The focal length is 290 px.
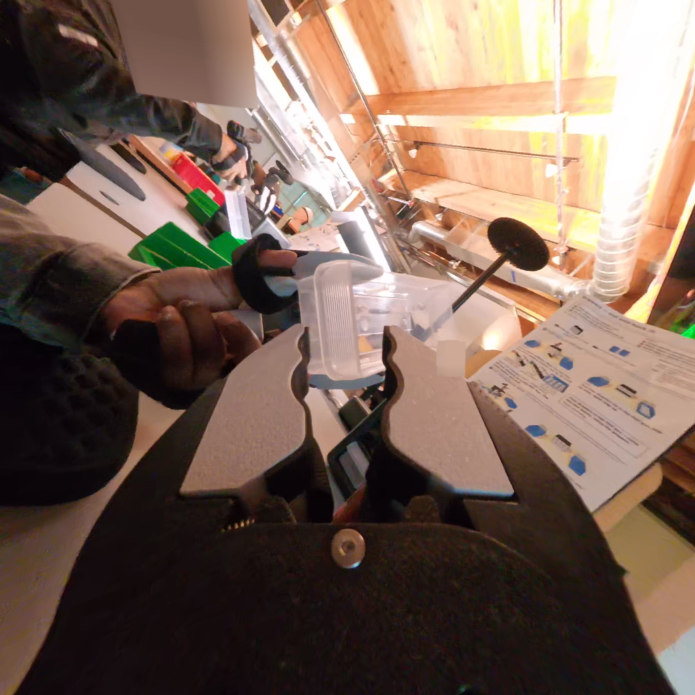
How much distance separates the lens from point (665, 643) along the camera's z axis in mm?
2836

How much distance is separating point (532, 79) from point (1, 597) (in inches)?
151.59

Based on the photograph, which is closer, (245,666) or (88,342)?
(245,666)

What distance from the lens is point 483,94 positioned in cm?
286.2

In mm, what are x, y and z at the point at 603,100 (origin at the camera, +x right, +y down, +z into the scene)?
(1790, -1721, 2035)

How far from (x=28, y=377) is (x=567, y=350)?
76.4 cm

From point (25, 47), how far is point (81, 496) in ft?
2.638

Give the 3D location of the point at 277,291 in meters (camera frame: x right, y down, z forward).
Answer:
(-0.048, -0.039, 0.203)

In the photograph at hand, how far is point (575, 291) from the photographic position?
299.0 cm

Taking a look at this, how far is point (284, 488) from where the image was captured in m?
0.069

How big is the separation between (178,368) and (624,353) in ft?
2.388

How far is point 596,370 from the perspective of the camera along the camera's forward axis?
0.547 meters

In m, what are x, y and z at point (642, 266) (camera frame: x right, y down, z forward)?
(2.691, -0.735, 2.662)

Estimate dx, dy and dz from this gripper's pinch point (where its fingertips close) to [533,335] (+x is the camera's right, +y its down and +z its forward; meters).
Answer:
(0.407, -0.018, 0.493)

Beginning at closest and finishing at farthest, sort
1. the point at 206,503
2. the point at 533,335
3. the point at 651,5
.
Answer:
the point at 206,503 → the point at 533,335 → the point at 651,5

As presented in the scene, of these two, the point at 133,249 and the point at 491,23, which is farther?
the point at 491,23

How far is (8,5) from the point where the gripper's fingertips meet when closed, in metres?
0.857

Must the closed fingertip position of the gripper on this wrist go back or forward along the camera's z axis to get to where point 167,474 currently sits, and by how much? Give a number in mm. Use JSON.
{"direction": "back", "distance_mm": 79}

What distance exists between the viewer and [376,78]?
399.6 cm

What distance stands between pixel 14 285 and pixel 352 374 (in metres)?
0.204

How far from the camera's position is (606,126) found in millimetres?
2012

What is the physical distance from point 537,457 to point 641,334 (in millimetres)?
715

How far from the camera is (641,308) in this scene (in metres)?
2.394

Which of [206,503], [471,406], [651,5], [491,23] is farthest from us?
[491,23]

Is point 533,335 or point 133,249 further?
point 533,335

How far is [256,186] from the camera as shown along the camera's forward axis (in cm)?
118.9

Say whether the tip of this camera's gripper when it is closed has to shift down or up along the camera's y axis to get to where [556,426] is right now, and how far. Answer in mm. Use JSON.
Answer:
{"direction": "down", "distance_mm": 147}
